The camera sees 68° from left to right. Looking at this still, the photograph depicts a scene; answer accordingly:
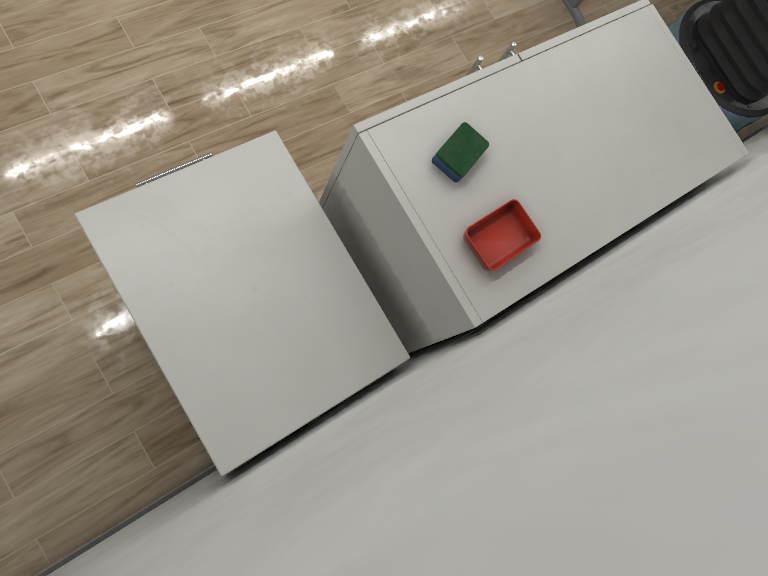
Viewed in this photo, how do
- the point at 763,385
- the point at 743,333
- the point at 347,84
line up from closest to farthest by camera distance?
the point at 763,385 < the point at 743,333 < the point at 347,84

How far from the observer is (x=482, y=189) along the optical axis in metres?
1.062

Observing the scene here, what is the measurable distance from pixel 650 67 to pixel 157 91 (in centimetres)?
138.4

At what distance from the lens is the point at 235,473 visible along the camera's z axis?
1111 mm

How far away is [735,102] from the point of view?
82.48 inches

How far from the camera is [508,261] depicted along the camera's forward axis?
1.008 m

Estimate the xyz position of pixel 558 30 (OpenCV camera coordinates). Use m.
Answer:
(0.690, -1.018, 2.264)

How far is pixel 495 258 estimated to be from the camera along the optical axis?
1033mm

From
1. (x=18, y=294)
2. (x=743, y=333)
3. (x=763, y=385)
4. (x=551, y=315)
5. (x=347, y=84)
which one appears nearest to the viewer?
(x=763, y=385)

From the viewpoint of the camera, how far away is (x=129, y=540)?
1.038 metres

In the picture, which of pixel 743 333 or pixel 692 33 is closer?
pixel 743 333

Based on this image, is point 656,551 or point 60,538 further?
point 60,538

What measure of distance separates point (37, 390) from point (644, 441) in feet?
5.335

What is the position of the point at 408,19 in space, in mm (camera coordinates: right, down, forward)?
(89, -975, 2080)

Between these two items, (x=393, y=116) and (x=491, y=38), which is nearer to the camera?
(x=393, y=116)

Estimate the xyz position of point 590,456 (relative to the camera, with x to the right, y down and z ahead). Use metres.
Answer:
(0.092, 0.075, 0.255)

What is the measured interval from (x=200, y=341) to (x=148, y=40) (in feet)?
3.970

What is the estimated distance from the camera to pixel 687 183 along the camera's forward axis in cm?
120.2

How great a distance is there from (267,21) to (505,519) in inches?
78.76

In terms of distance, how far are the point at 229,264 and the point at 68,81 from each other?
3.408 ft

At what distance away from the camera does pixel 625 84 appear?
1.218 metres

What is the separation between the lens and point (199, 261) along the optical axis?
1.090 m

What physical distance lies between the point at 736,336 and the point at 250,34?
1922 mm
